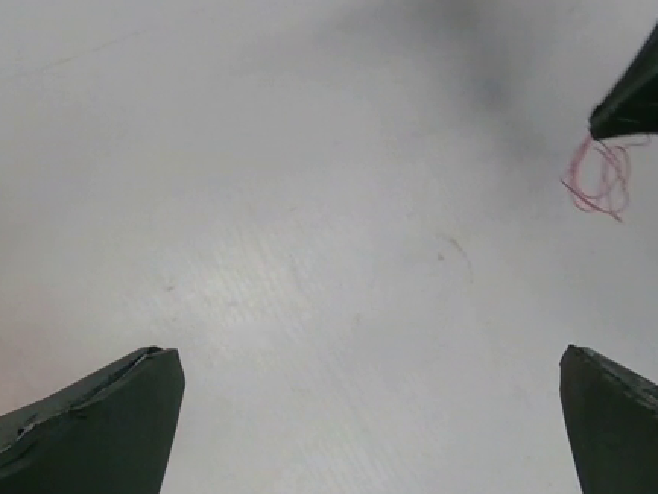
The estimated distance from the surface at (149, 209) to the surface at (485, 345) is twenty-four centimetres.
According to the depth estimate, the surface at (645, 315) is fifty-two centimetres from the camera.
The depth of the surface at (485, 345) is forty-six centimetres.
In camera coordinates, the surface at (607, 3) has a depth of fifty-four centimetres.
